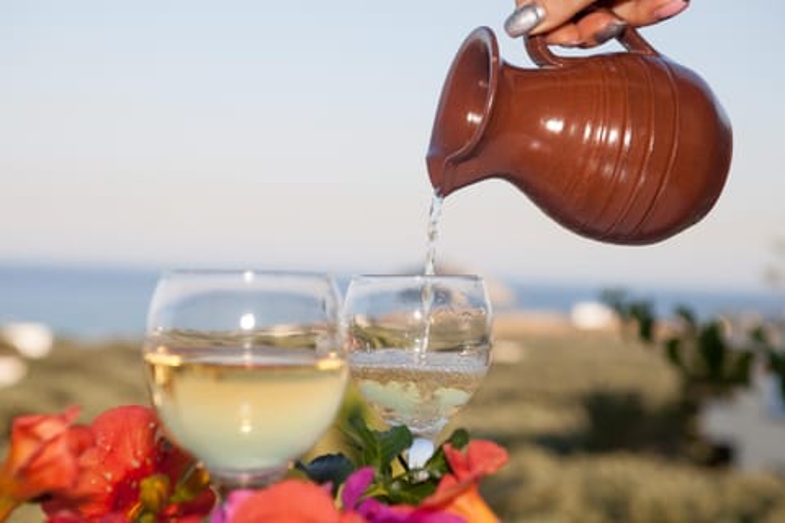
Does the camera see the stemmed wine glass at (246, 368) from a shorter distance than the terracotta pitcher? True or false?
True.

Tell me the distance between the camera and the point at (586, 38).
Roughly 105.1 cm.

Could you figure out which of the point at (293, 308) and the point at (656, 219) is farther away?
The point at (656, 219) is further away.

